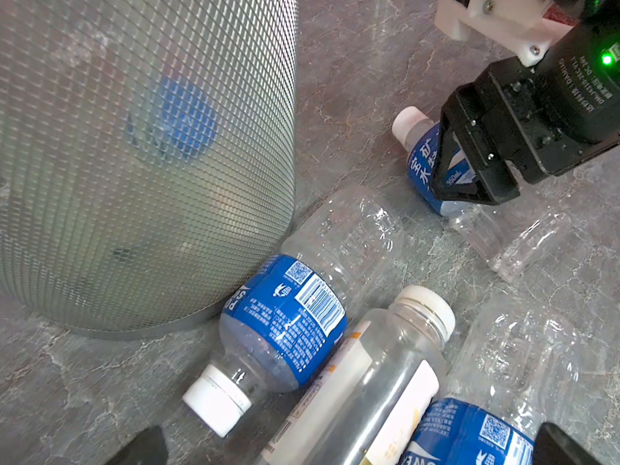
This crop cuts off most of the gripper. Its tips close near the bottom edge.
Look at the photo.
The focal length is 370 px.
> Please report the left/right offset of the blue-label bottle located at [281, 324] from the gripper. Report lengths in centimeters.
left 3.3
> Please report the left/right offset of the white-and-yellow-label bottle located at [339, 382] from the gripper. Report lengths in centimeters.
left 0.3
> If the gripper moves 20cm in the direction it points, is it still short of the blue-label bottle located at [281, 324], or not? True or false?
false
